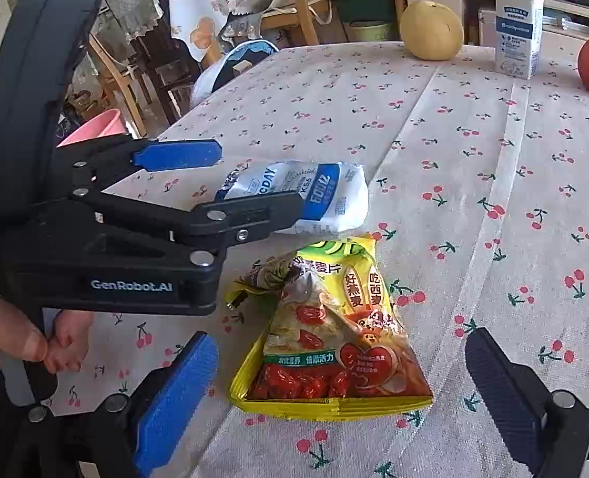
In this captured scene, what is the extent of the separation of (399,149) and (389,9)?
1.424 m

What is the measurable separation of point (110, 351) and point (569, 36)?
1538mm

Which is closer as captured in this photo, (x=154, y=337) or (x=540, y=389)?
(x=540, y=389)

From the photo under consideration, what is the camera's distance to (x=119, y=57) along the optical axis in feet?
5.117

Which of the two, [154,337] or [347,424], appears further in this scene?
[154,337]

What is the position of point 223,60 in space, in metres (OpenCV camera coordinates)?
(-0.141, -0.324, 0.520)

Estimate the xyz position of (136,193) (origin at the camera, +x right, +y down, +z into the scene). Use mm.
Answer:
(-161, -46, 299)

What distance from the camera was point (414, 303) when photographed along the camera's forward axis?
0.140 m

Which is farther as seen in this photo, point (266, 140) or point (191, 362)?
point (266, 140)

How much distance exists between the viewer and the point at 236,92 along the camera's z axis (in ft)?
1.329

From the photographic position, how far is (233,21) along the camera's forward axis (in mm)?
1248

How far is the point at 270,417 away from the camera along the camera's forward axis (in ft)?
0.412

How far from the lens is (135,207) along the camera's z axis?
10.4 cm

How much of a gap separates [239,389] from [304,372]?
3.2cm

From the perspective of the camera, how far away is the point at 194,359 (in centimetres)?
9.6

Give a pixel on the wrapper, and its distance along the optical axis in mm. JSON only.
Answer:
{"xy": [331, 191], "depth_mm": 178}

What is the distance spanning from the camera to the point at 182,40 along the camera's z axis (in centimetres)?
114.9

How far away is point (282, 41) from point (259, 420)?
6.731 feet
